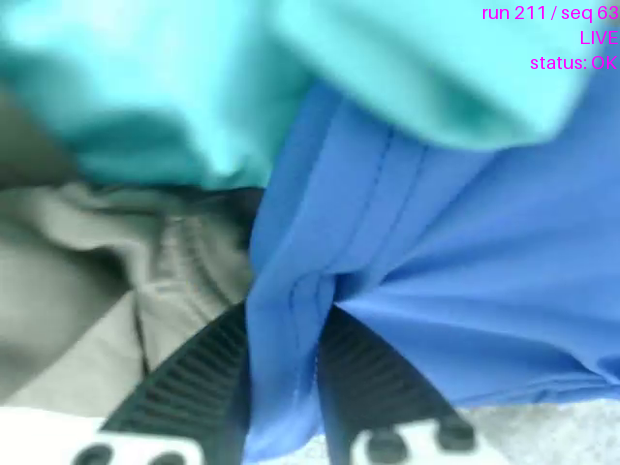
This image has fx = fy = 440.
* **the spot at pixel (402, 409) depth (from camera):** 86 mm.
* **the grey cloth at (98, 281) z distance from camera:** 102 mm.
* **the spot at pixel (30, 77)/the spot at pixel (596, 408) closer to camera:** The spot at pixel (30, 77).
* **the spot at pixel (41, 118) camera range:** 101 mm.
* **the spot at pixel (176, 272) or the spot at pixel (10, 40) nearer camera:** The spot at pixel (10, 40).
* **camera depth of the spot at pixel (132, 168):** 115 mm.
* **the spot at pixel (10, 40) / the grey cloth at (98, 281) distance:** 54 mm.
